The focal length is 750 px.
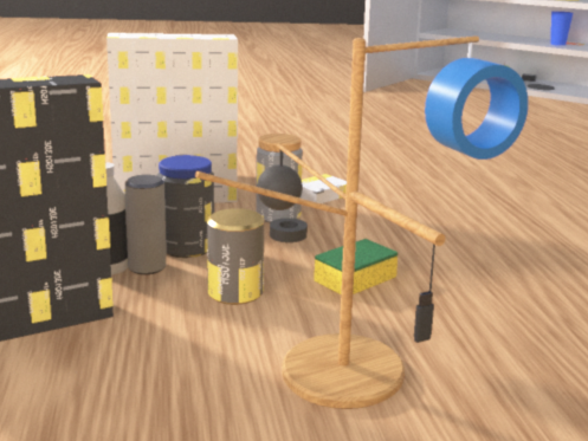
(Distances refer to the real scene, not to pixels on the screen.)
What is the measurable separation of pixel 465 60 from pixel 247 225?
0.354 metres

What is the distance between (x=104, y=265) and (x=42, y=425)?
0.739 ft

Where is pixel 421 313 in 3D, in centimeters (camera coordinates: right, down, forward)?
(11.4, 8.3, 67.0)

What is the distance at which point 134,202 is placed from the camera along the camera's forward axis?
104.1 centimetres

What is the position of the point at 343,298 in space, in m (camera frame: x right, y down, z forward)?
(0.054, 0.083, 0.811)

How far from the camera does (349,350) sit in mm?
837

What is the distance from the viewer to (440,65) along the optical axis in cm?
277.2

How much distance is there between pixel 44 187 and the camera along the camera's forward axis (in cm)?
87.0

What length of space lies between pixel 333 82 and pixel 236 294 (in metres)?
1.637

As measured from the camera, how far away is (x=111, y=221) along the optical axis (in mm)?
1055

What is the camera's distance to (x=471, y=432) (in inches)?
29.70

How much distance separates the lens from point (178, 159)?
3.723ft

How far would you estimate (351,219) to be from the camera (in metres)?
0.777

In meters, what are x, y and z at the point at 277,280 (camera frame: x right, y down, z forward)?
(-0.023, 0.084, 1.071)

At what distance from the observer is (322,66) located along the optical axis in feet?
9.200
